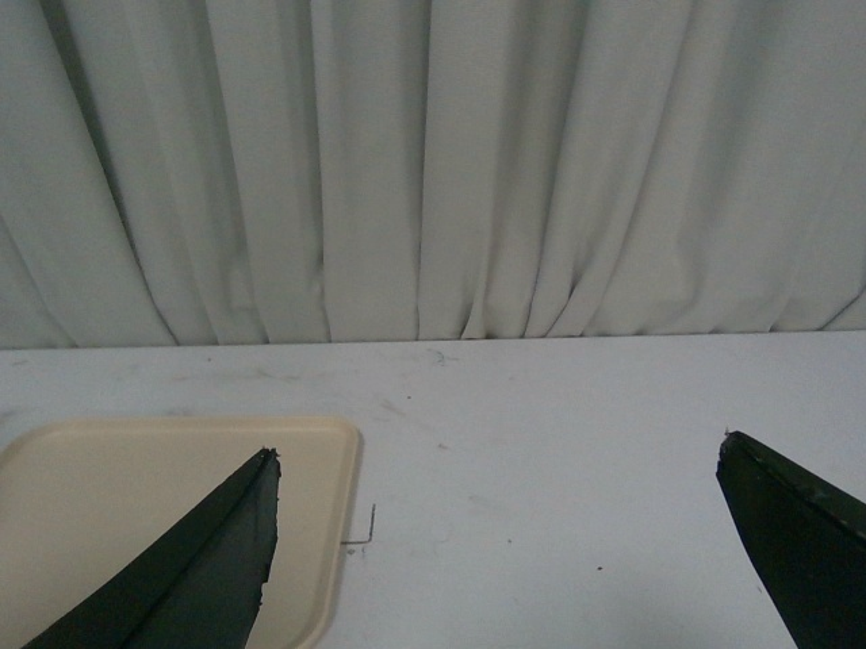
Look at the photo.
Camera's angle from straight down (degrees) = 60
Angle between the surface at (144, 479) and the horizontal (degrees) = 1
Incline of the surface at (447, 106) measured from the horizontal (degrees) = 87
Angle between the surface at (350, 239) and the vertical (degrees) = 9
